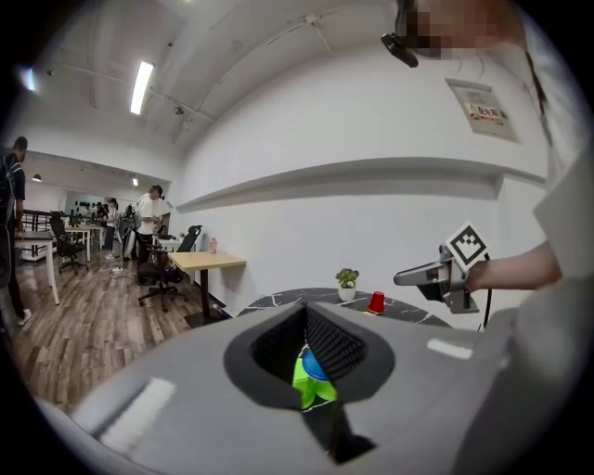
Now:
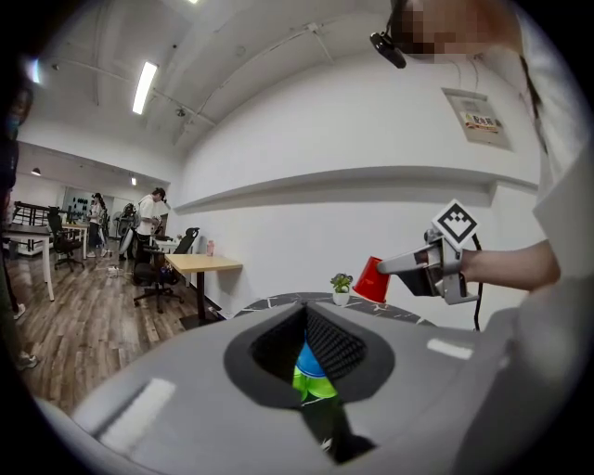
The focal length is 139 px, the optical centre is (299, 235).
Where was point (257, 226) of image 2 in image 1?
[260, 222]
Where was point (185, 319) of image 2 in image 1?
[189, 317]
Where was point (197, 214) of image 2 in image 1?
[199, 212]
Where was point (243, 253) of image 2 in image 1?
[246, 250]
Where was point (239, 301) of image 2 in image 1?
[244, 297]
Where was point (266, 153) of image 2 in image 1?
[267, 147]
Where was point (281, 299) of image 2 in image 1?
[286, 295]
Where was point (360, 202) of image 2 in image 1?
[365, 195]
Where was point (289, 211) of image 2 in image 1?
[291, 205]
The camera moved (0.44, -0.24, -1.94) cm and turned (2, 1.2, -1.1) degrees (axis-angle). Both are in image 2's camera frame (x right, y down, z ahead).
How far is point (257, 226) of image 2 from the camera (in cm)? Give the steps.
Match in image 1: (260, 222)
Lens distortion: small
With the camera's turn undone = (260, 222) rotated by (-2, -1.2, 1.1) degrees = (257, 226)
Disparity in x = 257 - 257 = 0 px, too small to triangulate
Depth ~ 129.7 cm
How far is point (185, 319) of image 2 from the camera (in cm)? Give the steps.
Match in image 1: (189, 317)
Lens distortion: too large to triangulate
Depth ~ 113.0 cm
